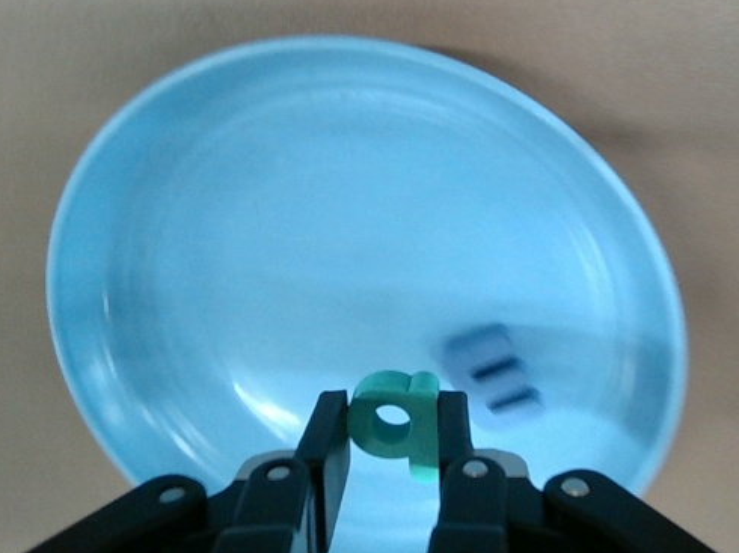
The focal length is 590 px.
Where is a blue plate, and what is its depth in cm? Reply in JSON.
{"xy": [309, 208], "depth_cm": 18.6}
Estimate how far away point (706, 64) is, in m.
0.160
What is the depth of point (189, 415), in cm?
21.4
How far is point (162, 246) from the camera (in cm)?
19.2
